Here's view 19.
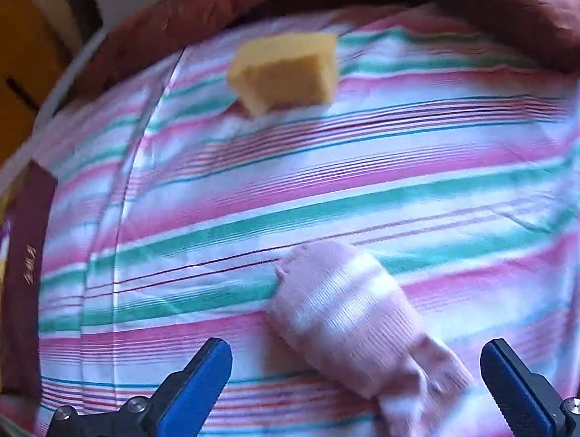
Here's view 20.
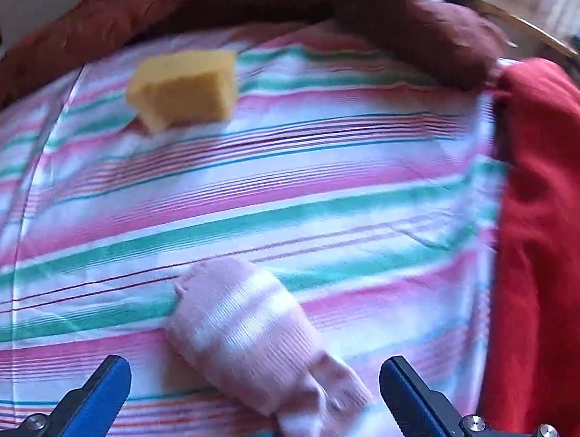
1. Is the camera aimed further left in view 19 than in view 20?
yes
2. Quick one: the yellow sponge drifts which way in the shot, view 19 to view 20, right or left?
left
